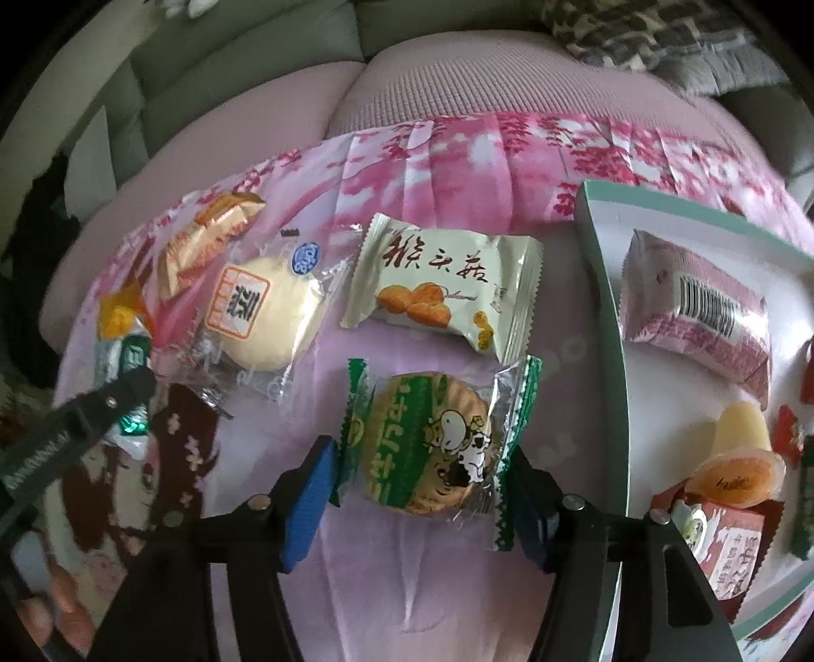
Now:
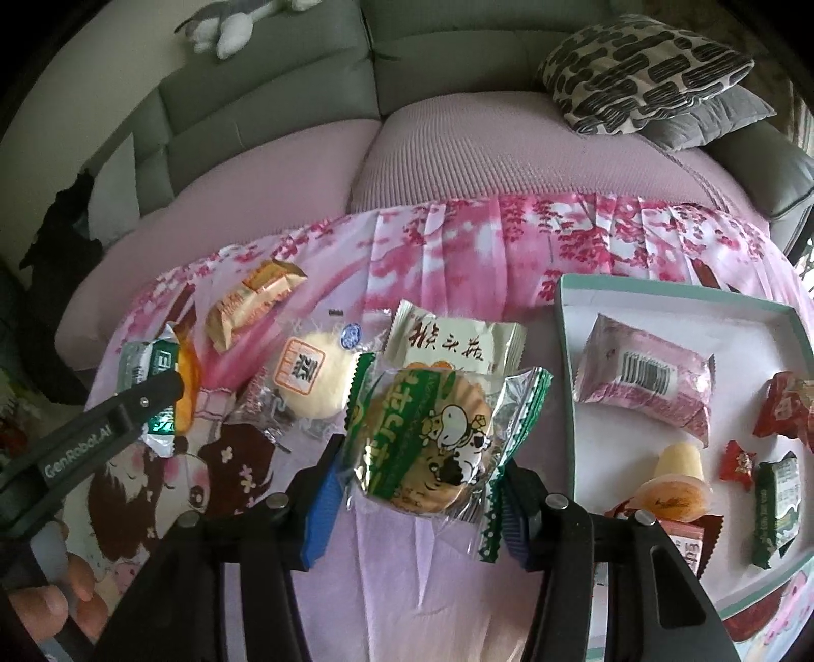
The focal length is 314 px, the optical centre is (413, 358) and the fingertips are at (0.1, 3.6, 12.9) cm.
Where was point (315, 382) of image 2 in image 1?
[256, 320]
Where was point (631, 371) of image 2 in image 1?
[691, 302]
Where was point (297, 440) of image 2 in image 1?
[241, 402]
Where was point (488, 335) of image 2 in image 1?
[492, 250]
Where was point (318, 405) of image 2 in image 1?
[264, 352]
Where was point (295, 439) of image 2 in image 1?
[239, 400]
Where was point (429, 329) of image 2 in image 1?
[410, 244]
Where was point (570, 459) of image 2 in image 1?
[614, 417]
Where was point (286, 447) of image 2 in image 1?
[228, 411]
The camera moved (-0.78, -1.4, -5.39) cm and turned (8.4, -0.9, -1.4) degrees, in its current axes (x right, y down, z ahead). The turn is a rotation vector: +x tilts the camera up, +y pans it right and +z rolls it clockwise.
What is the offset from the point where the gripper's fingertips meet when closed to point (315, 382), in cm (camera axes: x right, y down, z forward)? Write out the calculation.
Match in image 1: (256, 320)
Lens distortion: too large to triangulate
Depth by eye: about 17.9 cm
Right of the camera: about -5.8 cm
Down from the camera: about 1.4 cm
Offset = (right, down, depth) - fingertips = (-5.8, 1.4, 17.9) - (0.1, 3.6, 12.9) = (-5.9, -2.2, 5.0) cm
Between the fingers? no
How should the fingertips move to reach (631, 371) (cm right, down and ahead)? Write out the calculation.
Match in image 1: (691, 302)
Lens distortion: too large to triangulate
Depth by eye: about 13.8 cm
Right of the camera: about 11.7 cm
Down from the camera: about 0.7 cm
Offset = (right, down, depth) - fingertips = (11.7, 0.7, 13.8) - (0.1, 3.6, 12.9) = (11.6, -2.9, 0.9) cm
Between the fingers? no
